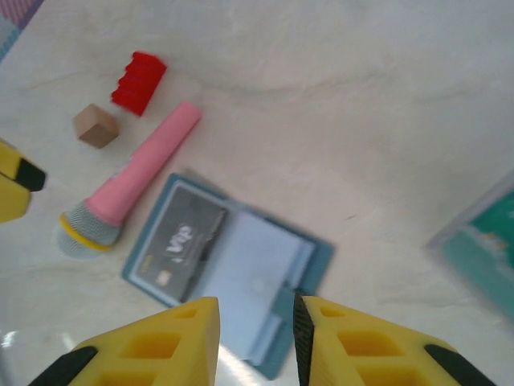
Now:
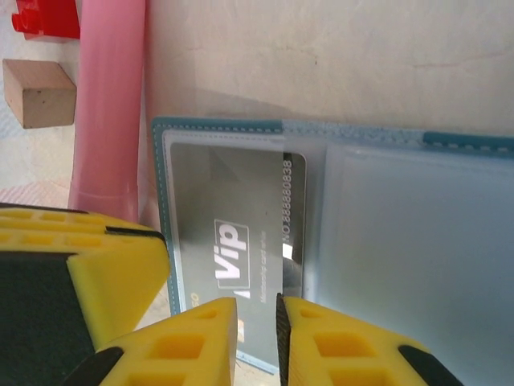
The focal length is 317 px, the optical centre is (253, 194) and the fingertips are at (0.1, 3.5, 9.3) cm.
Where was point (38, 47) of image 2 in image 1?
[112, 107]
